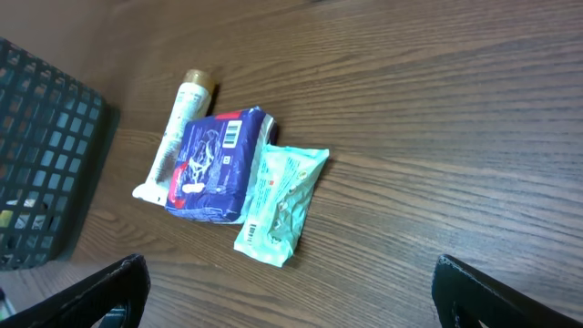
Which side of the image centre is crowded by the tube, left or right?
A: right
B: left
B
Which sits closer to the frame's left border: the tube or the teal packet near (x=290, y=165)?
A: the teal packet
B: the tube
B
